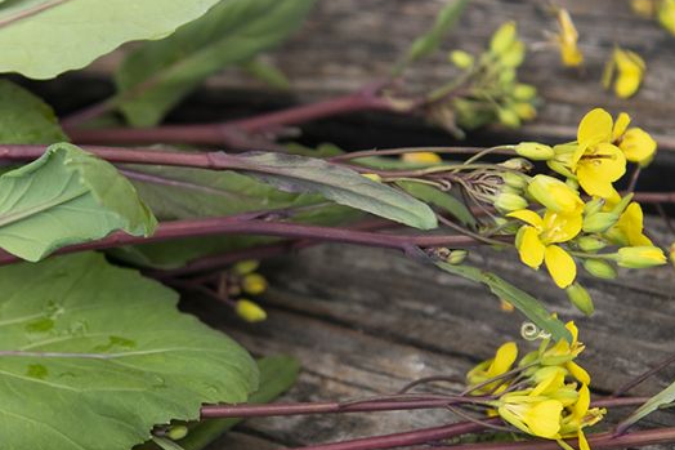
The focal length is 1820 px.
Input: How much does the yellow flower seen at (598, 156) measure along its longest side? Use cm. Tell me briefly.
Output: around 1.8cm
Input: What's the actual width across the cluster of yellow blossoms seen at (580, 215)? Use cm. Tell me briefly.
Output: 3.5cm, roughly.
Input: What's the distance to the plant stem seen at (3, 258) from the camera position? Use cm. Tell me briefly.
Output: Maybe 42.0cm.
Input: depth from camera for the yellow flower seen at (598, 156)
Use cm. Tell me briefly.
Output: Around 37.8cm.
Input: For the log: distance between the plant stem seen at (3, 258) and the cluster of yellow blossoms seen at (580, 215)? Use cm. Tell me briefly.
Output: I get 13.1cm.
